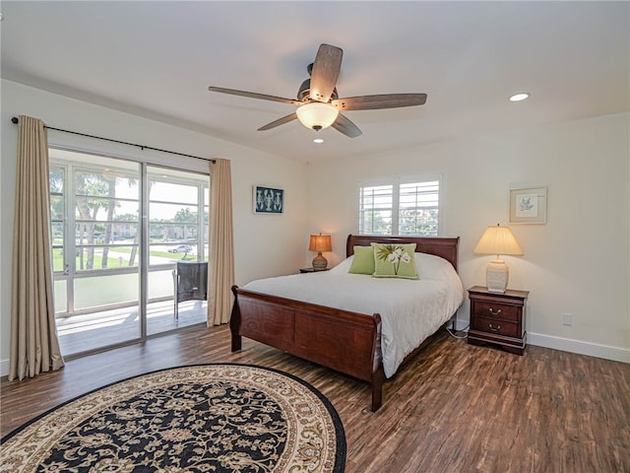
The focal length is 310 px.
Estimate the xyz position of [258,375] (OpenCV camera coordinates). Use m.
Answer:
(-0.52, 1.27, 2.86)

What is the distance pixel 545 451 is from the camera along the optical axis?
1.93 metres

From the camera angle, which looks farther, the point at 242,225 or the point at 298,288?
the point at 242,225

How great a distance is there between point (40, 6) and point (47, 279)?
87.5 inches

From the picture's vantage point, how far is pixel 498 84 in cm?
265

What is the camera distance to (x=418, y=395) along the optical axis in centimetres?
259

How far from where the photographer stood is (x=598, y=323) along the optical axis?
3398 millimetres

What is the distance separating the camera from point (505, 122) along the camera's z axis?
3588mm

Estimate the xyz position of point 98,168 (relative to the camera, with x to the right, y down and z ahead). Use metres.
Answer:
(-2.51, -0.78, 3.64)

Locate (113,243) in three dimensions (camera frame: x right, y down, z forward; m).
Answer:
(-2.45, 0.09, 3.83)

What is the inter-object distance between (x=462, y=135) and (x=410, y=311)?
2612mm

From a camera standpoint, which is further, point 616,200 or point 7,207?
point 616,200

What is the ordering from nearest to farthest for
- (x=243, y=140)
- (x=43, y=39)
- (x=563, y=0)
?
(x=563, y=0) < (x=43, y=39) < (x=243, y=140)

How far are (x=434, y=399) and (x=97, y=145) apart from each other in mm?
4018

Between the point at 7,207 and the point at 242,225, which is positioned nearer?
the point at 7,207

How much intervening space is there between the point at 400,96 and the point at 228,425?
8.21 feet

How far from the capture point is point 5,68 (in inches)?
99.0

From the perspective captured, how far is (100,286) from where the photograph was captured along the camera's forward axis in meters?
3.99

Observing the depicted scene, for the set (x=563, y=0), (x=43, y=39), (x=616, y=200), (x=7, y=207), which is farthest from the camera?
(x=616, y=200)

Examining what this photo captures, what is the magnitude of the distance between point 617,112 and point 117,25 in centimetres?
455

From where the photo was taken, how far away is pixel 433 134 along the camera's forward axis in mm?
4035

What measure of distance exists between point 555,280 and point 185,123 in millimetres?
4748

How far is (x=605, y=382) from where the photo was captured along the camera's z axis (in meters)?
2.81
